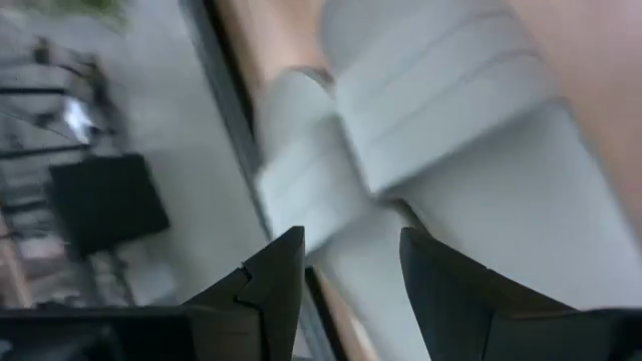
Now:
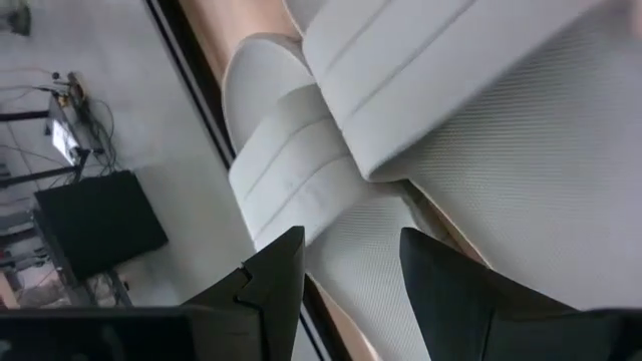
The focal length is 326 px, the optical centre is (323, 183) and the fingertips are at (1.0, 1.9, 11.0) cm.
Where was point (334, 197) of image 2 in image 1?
[345, 208]
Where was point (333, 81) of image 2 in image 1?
[357, 117]
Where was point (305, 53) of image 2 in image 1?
[337, 94]
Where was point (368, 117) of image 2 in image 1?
[381, 147]
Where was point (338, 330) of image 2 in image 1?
[338, 323]
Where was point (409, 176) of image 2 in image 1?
[405, 198]
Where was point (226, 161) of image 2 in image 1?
[239, 159]
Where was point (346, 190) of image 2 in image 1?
[355, 203]
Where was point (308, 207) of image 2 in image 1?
[324, 214]
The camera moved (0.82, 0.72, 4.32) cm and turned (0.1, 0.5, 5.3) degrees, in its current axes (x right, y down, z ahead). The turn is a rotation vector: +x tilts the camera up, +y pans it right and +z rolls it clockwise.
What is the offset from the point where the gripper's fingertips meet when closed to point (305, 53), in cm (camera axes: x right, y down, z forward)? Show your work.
Match in image 1: (337, 94)
Lens distortion: small
Without the rotation = (337, 94) rotated by (-0.1, -0.5, -5.3) degrees = (326, 94)
Parallax in y = 94 − 53 = 41 px
Pixels from centre = 94 − 183 = -89 px
Depth = (focal length × move down − pixels from centre × move ahead) / parallax = (326 × 0.72 − (-89) × 4.32) / 41 = (234.72 − (-384.48)) / 41 = 619.2 / 41 = 15.1 cm
Right of the camera = (x − centre x) × depth / focal length = (305 − 323) × 15.1 / 326 = -0.8 cm
Down from the camera = (y − centre y) × depth / focal length = (53 − 183) × 15.1 / 326 = -6.0 cm
From the fingertips = (right, down, depth) − fingertips = (-0.8, -6.0, 15.1) − (1.0, 1.9, 11.0) = (-1.8, -7.9, 4.1) cm
Between the fingers? no
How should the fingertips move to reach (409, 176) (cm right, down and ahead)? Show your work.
Match in image 1: (405, 198)
Lens distortion: small, but the point shifts too little to triangulate reliably
Estimated depth ≈ 14.5 cm
Right of the camera = (x − centre x) × depth / focal length = (409 − 323) × 14.5 / 326 = 3.8 cm
Down from the camera = (y − centre y) × depth / focal length = (176 − 183) × 14.5 / 326 = -0.3 cm
From the fingertips = (right, down, depth) − fingertips = (3.8, -0.3, 14.5) − (1.0, 1.9, 11.0) = (2.8, -2.2, 3.5) cm
Between the fingers? no
